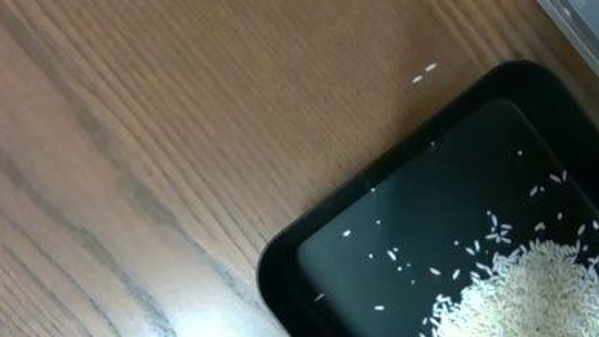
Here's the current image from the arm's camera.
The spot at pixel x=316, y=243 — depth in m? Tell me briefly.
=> Roughly 0.28 m from the viewpoint.
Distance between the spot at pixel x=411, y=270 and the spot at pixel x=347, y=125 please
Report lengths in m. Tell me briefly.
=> Approximately 0.09 m.
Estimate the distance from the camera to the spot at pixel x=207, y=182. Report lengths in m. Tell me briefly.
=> 0.30 m, roughly.
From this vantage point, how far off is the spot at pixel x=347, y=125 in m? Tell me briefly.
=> 0.29 m, roughly.
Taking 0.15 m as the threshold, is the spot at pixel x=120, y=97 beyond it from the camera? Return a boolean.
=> True
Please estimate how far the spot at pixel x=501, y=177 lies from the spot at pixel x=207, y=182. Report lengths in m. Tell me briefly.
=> Somewhere around 0.17 m.
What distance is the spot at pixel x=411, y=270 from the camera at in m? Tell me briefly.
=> Roughly 0.28 m from the viewpoint.
